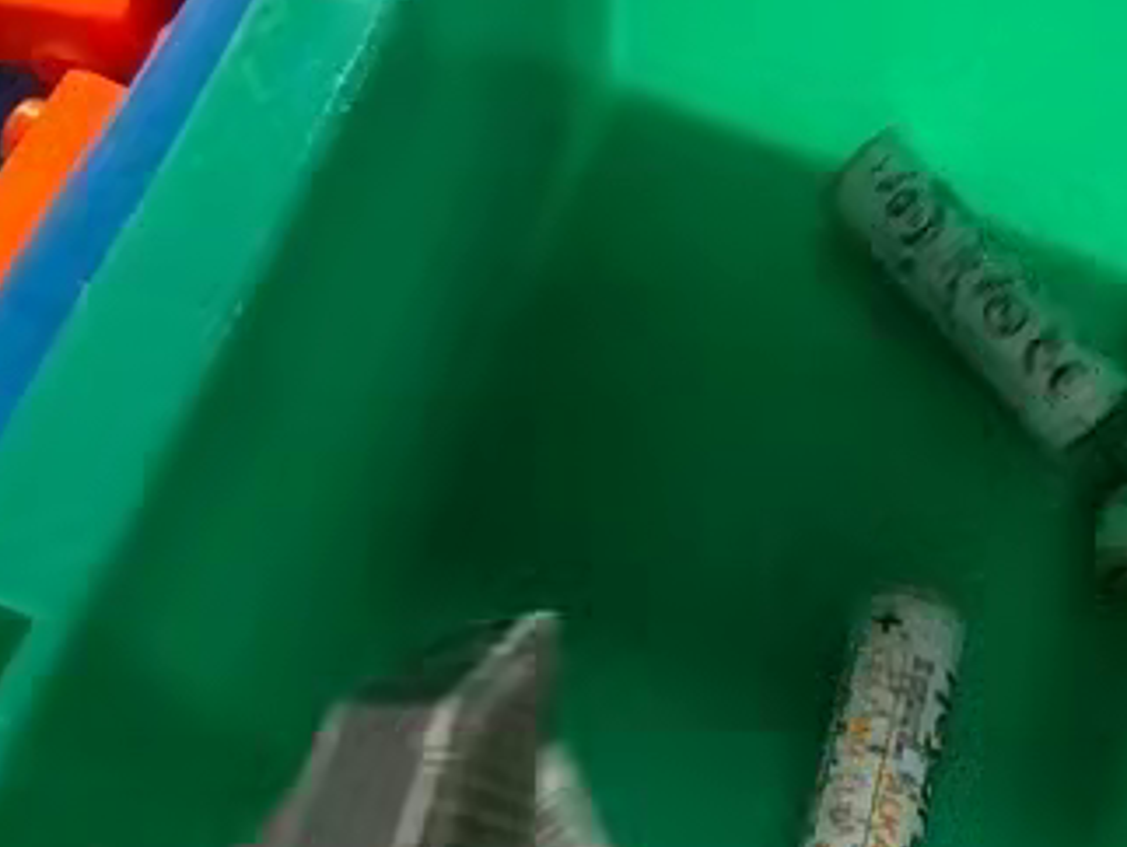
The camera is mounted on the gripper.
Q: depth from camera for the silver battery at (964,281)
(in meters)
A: 0.188m
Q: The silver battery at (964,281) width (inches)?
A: 0.6in
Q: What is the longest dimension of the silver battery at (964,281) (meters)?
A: 0.050m
